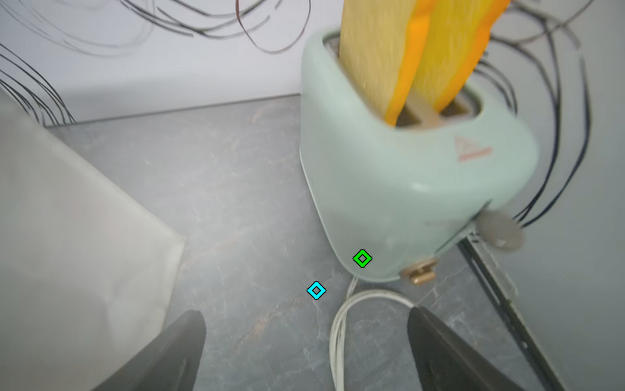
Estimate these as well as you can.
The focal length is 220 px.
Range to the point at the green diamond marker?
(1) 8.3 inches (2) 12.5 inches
1

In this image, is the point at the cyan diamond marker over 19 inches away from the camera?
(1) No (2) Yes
1

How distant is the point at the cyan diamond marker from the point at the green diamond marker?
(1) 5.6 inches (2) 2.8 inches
2

